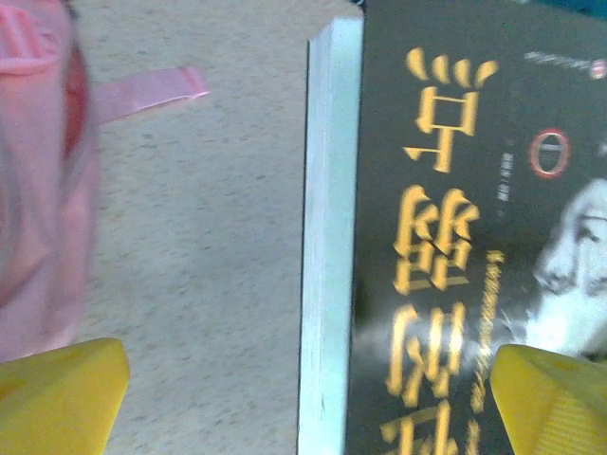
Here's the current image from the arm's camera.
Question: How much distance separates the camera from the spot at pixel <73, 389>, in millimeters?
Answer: 74 millimeters

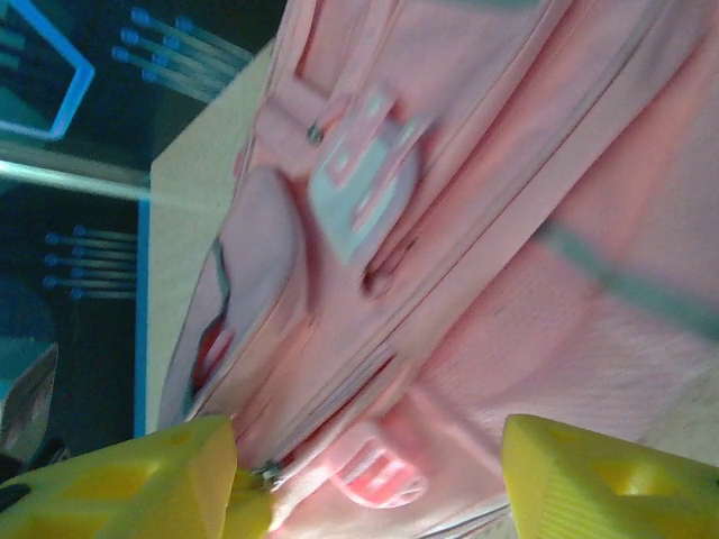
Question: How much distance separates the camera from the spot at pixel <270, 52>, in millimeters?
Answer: 500 millimeters

